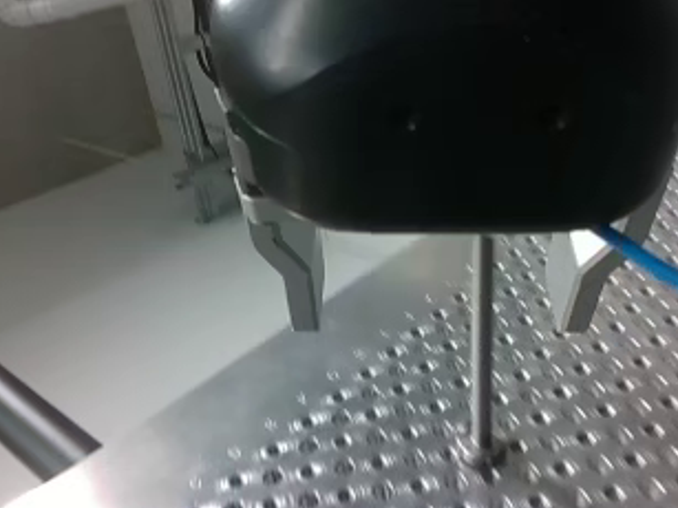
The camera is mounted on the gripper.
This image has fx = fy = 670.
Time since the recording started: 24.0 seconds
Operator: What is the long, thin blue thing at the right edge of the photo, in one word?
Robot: Cable
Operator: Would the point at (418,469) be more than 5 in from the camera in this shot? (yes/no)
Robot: yes
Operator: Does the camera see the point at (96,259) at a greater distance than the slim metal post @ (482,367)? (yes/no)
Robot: yes
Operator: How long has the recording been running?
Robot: The recording has been running for 24.0 seconds.
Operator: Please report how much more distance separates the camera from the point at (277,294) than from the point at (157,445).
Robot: 55.4 in
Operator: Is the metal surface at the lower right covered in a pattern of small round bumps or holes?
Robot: Yes, it is.
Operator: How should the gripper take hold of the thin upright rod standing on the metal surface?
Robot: Close the jaws gently around its shaft.
